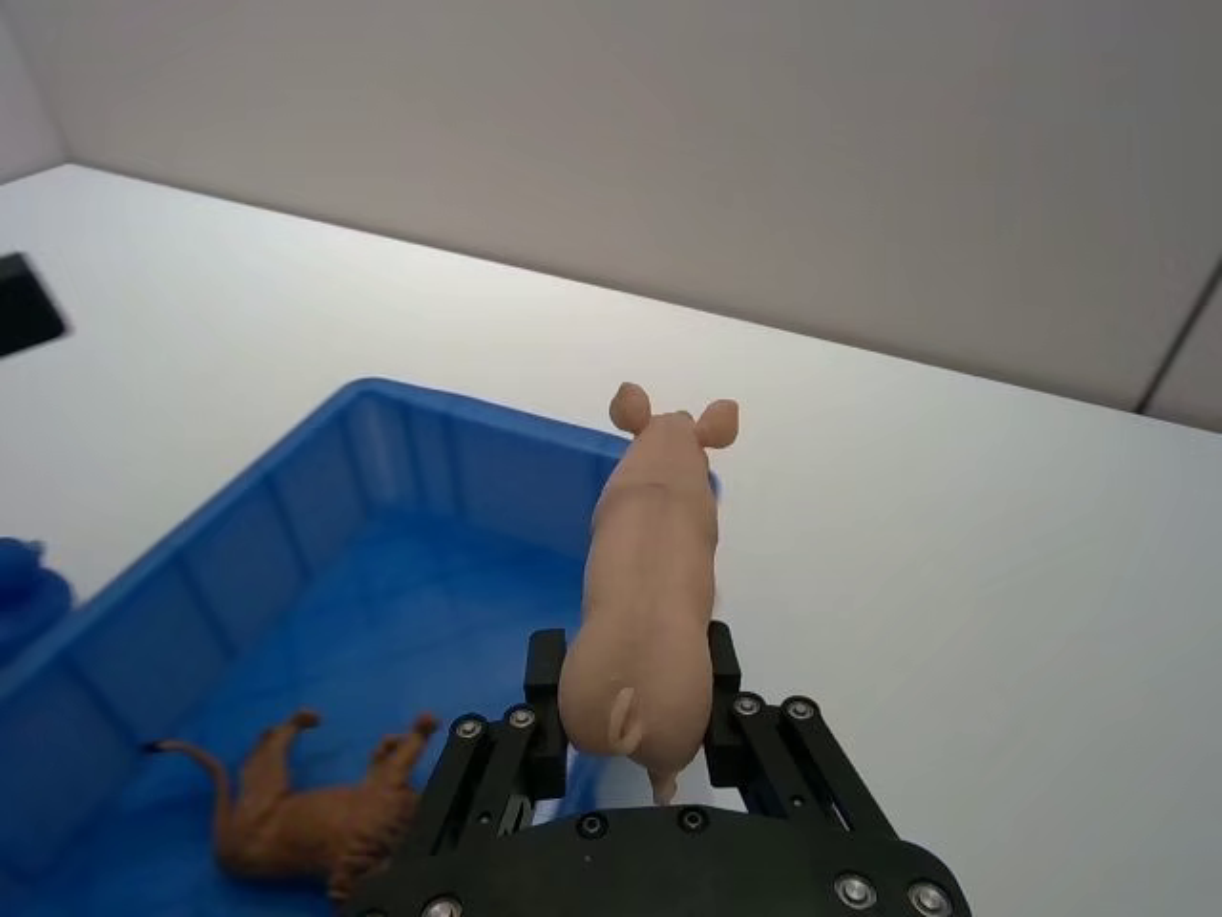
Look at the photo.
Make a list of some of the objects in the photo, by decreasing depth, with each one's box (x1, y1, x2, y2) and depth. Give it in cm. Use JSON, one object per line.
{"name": "blue plastic object", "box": [0, 380, 626, 917], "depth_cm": 35.6}
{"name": "brown toy lion", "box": [149, 711, 437, 904], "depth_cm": 22.9}
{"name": "black plastic part", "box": [344, 623, 970, 917], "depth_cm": 9.3}

